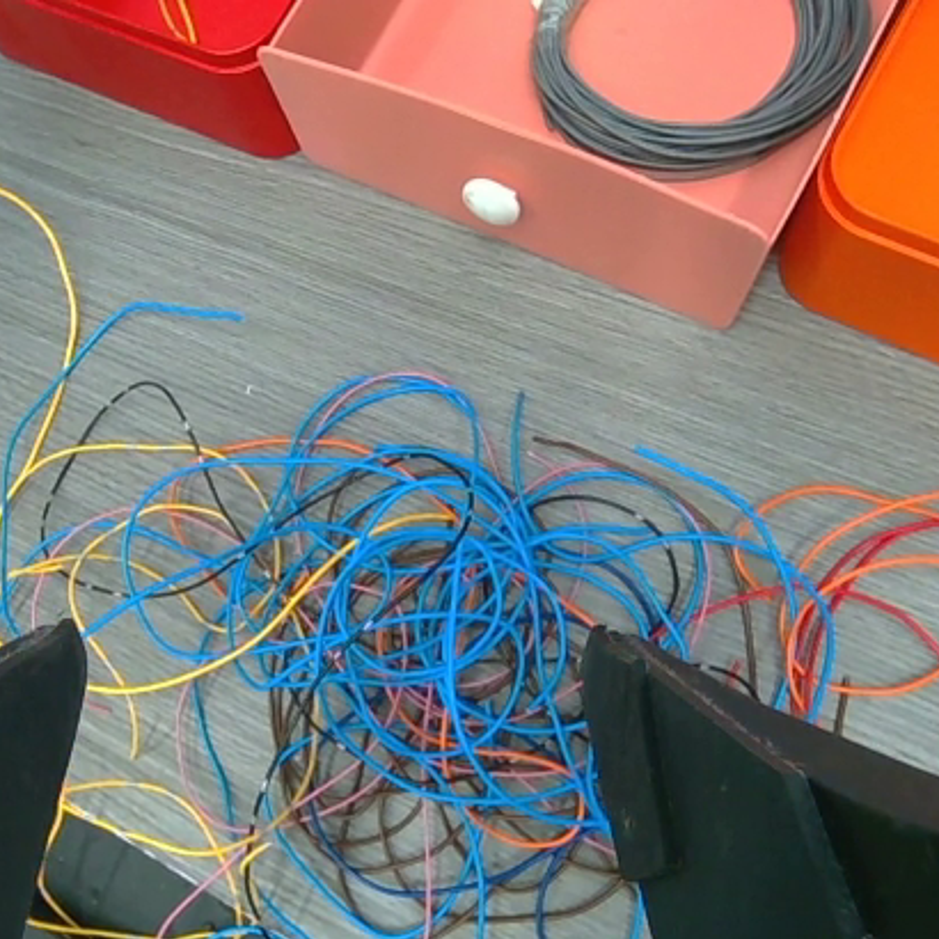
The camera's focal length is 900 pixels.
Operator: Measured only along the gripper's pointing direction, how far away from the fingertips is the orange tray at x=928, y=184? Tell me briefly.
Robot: Approx. 21.7 cm.
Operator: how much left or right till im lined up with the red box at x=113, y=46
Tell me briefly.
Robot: Best guess: 9.1 cm to the left.
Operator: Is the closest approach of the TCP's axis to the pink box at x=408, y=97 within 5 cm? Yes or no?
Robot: yes
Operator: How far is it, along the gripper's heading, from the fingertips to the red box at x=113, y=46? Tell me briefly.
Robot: Something like 29.2 cm.
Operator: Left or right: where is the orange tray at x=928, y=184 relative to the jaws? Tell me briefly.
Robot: Right.
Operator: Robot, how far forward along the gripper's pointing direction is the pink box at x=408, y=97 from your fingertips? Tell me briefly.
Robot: It's 21.4 cm.
